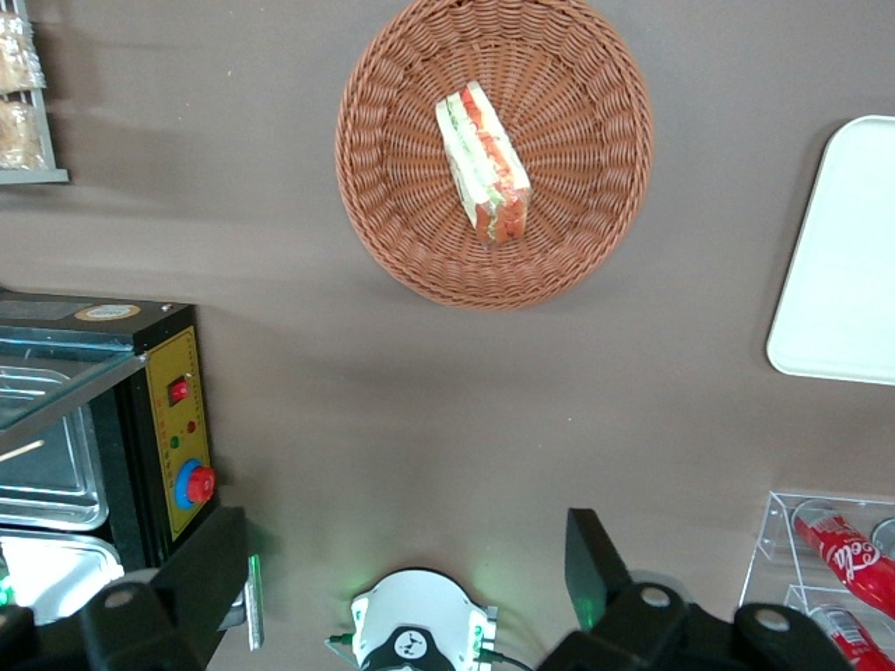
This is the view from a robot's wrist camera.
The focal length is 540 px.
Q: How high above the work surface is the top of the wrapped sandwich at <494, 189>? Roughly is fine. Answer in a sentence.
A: The top of the wrapped sandwich at <494, 189> is 13 cm above the work surface.
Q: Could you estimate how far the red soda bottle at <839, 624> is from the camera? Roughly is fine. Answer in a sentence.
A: The camera is separated from the red soda bottle at <839, 624> by 59 cm.
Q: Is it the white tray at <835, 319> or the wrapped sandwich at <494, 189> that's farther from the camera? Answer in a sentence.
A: In terms of distance to the camera, between the white tray at <835, 319> and the wrapped sandwich at <494, 189> the larger belongs to the white tray.
